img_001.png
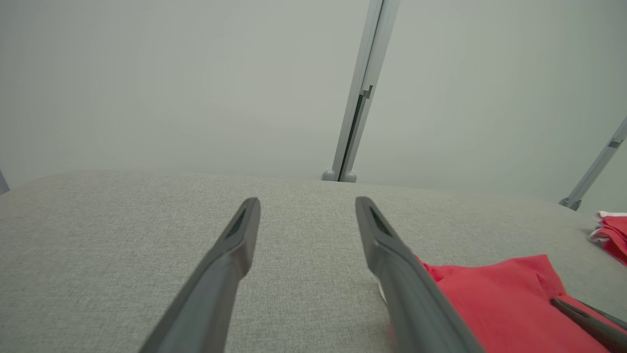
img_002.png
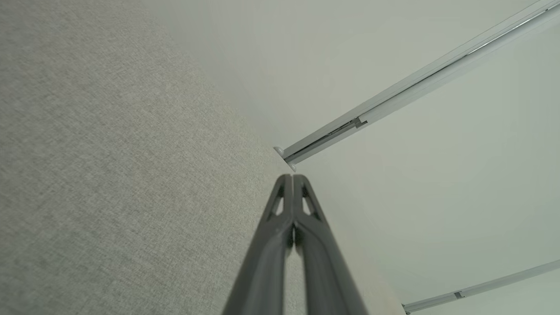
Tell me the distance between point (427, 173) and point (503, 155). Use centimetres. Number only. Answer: 23.7
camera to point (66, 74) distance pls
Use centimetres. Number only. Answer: 19.5
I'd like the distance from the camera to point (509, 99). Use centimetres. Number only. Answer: 62.8
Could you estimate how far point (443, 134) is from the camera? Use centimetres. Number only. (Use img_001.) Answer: 72.1
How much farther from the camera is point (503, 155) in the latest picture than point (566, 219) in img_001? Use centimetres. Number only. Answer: 25.9
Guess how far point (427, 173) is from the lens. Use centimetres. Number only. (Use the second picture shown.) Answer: 76.0
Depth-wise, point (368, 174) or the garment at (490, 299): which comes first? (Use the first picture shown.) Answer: garment at (490, 299)
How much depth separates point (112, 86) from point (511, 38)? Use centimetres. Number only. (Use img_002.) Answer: 31.6
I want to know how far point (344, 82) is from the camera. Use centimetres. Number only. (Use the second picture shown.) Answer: 63.9
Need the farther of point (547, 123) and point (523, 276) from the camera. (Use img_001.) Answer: point (547, 123)
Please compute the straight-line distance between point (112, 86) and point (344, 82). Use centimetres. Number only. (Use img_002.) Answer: 53.6
